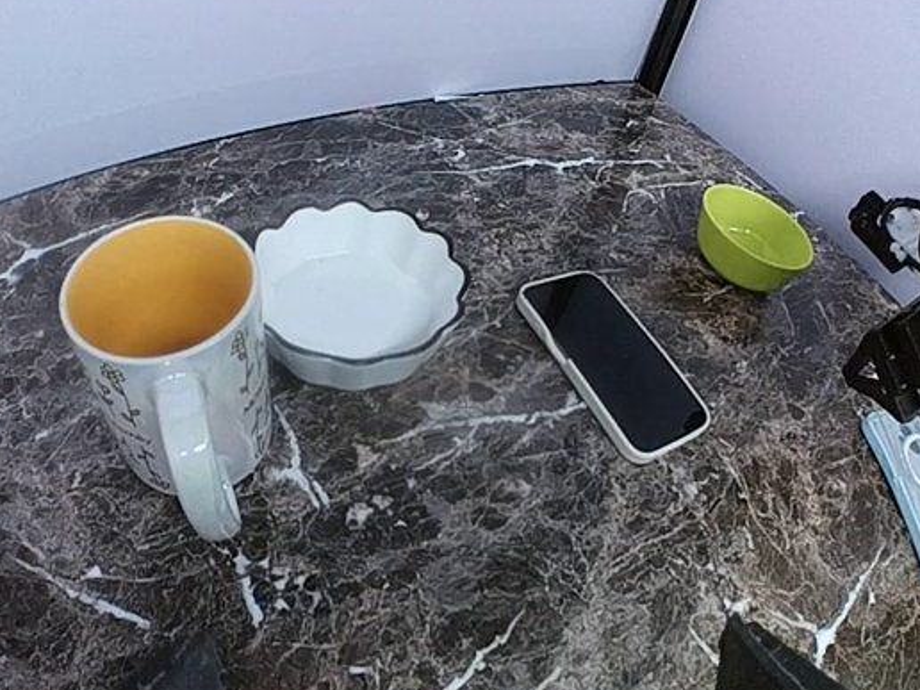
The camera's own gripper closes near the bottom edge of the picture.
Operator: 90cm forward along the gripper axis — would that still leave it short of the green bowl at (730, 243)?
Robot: no
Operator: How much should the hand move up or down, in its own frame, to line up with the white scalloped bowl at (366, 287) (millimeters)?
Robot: down by 39
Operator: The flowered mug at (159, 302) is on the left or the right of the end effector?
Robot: left
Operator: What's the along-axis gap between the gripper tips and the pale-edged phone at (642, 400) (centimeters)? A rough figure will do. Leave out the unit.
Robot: 27
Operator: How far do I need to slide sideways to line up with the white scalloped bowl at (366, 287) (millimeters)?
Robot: left by 64
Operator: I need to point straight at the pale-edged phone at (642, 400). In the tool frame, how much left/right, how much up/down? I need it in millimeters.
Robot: right by 116, down by 97
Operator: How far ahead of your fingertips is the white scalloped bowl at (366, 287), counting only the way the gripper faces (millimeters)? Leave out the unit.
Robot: 322
